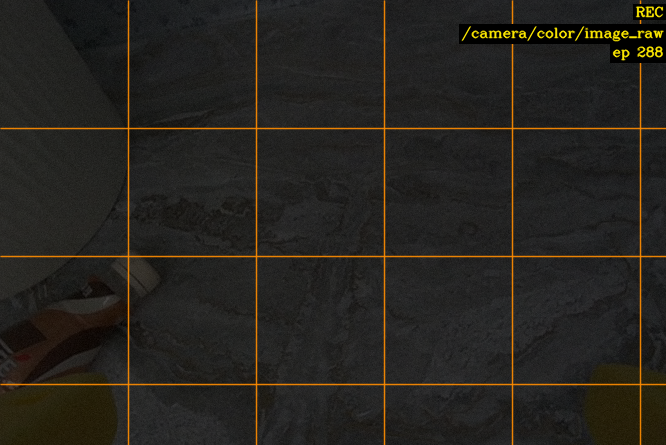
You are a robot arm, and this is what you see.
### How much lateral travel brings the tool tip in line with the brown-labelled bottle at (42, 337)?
left: 18.4 centimeters

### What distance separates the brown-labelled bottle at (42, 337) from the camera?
28.8 centimeters

